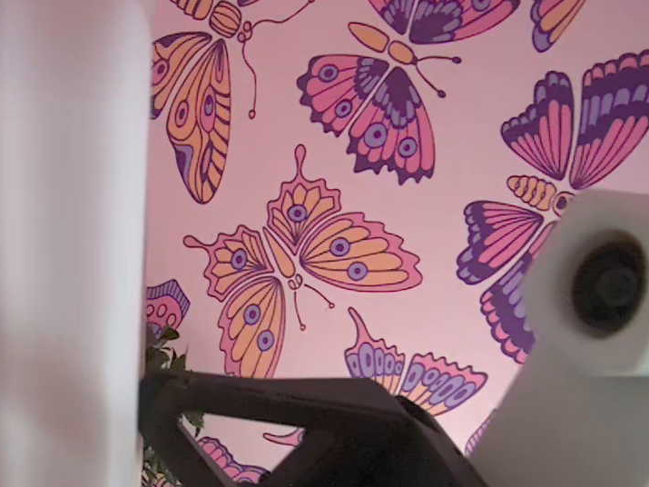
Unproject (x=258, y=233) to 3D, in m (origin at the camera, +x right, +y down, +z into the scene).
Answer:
(-0.076, -0.011, 0.712)

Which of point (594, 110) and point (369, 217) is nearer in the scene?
point (369, 217)

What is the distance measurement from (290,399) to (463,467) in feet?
0.162

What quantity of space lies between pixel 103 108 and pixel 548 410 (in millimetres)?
134

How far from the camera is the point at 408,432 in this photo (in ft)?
0.627

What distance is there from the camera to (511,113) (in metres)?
0.775

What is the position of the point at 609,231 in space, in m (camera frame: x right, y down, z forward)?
(0.055, 0.000, 0.160)

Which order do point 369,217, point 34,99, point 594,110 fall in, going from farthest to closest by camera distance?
point 594,110
point 369,217
point 34,99

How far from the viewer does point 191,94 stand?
0.686m

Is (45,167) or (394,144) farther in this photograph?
(394,144)

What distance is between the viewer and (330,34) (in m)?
0.722

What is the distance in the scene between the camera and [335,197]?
733 mm

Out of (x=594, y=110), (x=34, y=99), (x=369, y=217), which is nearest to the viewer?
(x=34, y=99)

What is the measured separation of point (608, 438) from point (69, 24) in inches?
5.54

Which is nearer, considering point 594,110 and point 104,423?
point 104,423

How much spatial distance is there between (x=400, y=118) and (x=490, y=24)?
0.383 ft

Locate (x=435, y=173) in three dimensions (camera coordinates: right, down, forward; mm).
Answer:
(104, -65, 759)

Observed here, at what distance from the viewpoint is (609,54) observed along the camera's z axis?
79.2 centimetres

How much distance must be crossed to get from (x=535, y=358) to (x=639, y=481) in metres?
0.036

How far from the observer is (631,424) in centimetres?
15.8

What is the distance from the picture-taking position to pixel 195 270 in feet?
2.276

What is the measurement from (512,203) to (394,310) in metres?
0.157

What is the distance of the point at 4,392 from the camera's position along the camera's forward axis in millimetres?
82
